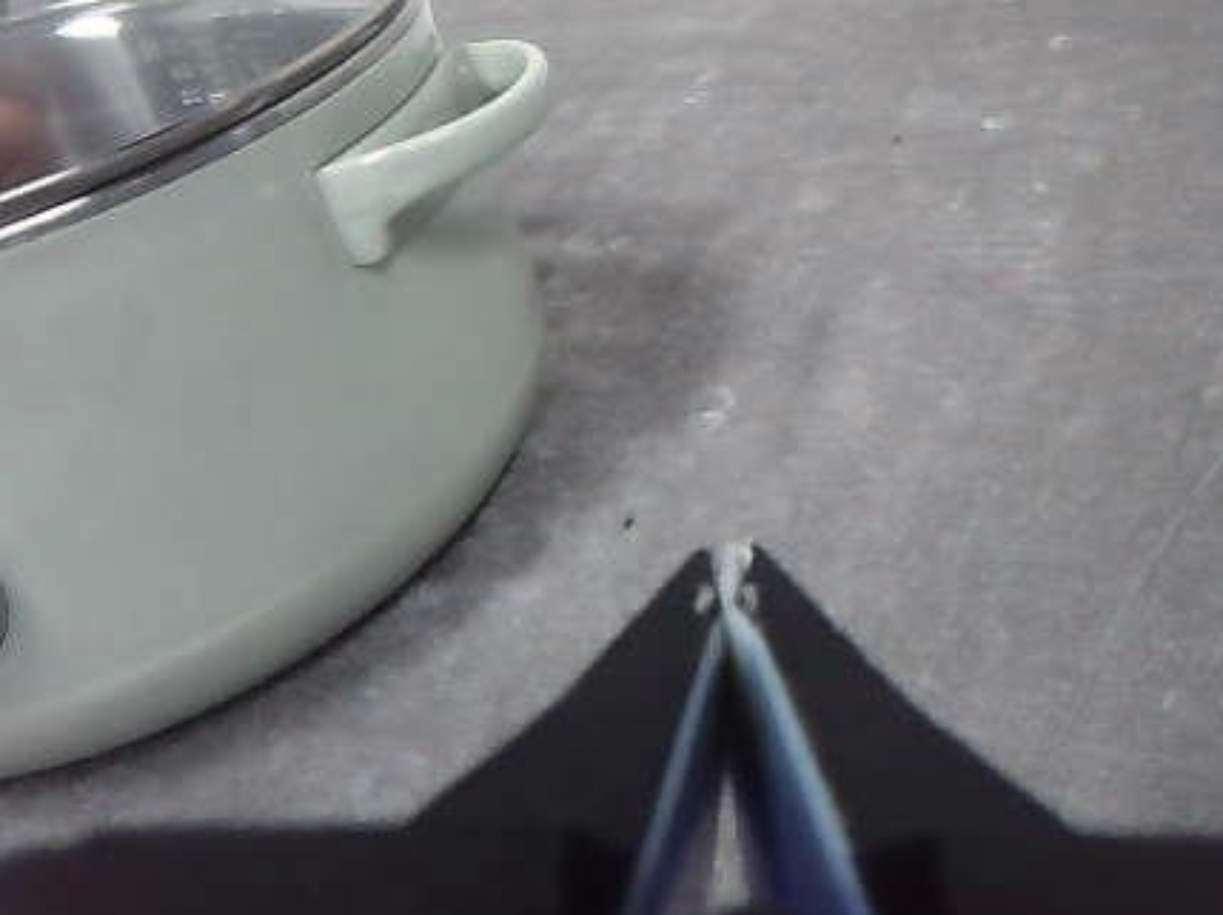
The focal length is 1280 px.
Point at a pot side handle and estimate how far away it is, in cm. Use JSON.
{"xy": [380, 178], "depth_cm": 27.4}
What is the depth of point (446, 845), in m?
0.057
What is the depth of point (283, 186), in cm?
26.9
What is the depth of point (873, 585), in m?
0.309
